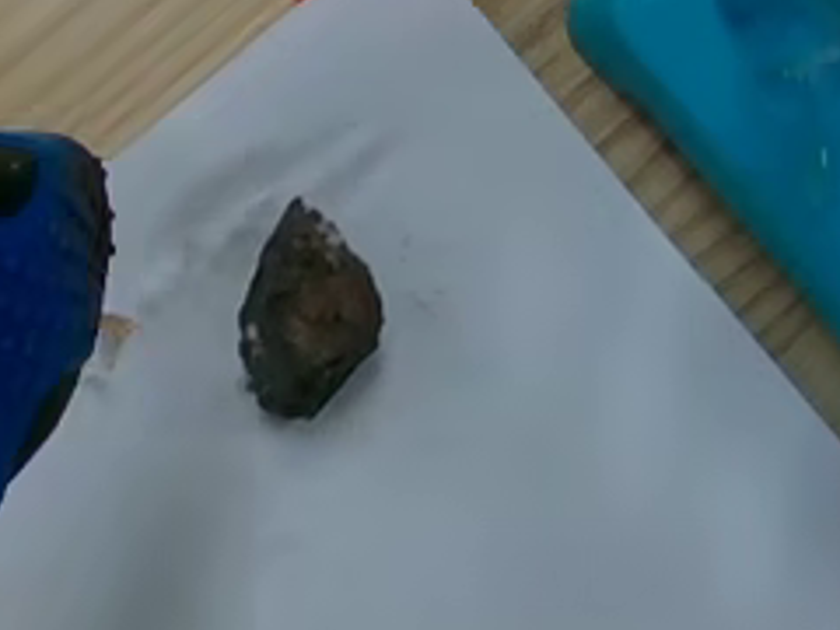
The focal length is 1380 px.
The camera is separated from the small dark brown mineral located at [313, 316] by 18.0 cm.
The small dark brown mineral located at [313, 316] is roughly 2.2 cm across.
